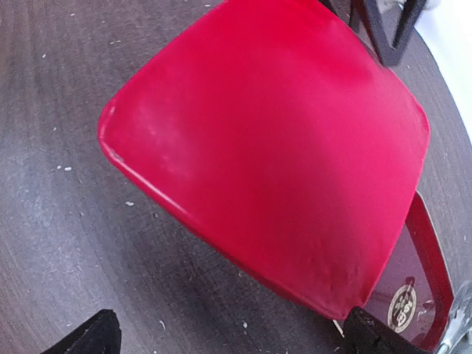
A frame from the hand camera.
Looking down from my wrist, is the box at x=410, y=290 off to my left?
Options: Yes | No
No
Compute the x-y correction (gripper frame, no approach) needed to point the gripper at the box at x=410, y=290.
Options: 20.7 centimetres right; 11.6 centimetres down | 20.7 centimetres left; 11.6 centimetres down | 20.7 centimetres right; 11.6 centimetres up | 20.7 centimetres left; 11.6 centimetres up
20.7 centimetres right; 11.6 centimetres down
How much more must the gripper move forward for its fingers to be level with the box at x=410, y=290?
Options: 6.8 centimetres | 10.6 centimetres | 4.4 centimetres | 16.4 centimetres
10.6 centimetres
